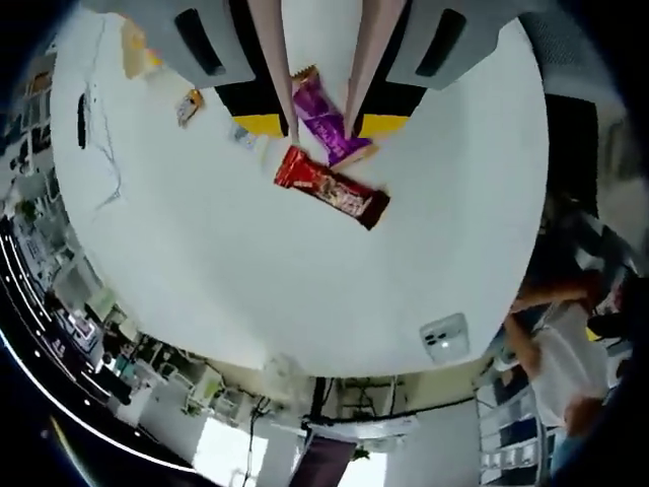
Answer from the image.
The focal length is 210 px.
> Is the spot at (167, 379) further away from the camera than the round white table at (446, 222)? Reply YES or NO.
YES
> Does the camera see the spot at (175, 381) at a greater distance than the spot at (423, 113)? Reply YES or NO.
YES
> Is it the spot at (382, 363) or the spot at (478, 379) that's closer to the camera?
the spot at (382, 363)
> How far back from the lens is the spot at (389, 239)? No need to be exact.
204 mm
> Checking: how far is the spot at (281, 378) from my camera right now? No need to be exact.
332 mm
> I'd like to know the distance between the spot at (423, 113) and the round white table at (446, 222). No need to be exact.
105 mm
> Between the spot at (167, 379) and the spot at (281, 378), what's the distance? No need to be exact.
3346 mm
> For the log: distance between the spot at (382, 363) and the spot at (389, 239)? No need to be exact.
276 mm
